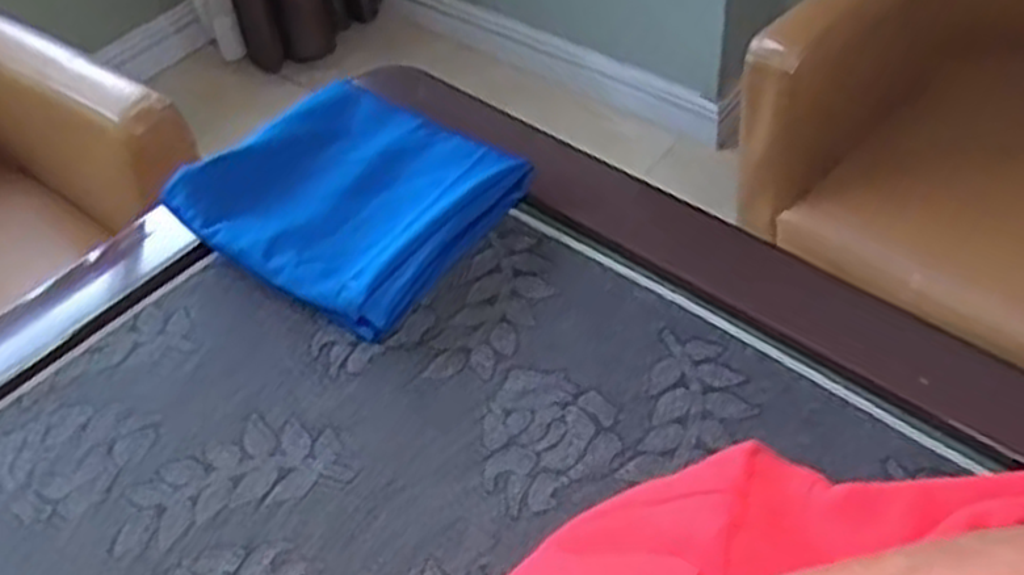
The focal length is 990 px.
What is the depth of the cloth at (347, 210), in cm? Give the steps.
Opposite edges: (178, 170), (412, 306)
Real size ≈ 21.3 cm
Size in pixels = √((412 - 178)² + (306 - 170)²) = 271 px
Distance = focal length × real size / size in pixels = 990 × 21.3 / 271 = 77.8 cm
